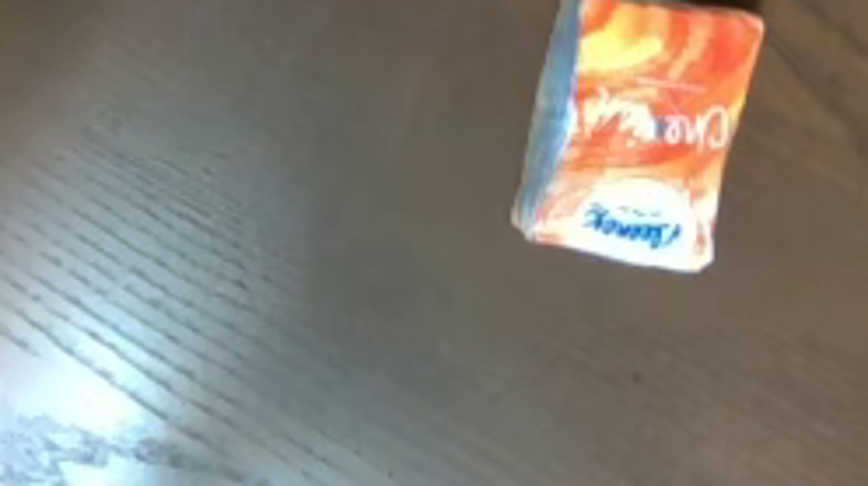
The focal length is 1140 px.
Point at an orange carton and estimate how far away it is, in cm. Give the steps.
Location: (642, 124)
Edge pixels: (606, 258), (664, 2)
Span in the image = sqrt((664 - 606)**2 + (258 - 2)**2) = 262 px
Actual span ~ 7.4 cm
Depth = focal length * actual span / span in the image = 1140 * 7.4 / 262 = 32.2 cm
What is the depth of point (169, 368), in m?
0.374
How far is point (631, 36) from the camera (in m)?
0.318
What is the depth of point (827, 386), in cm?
35.9
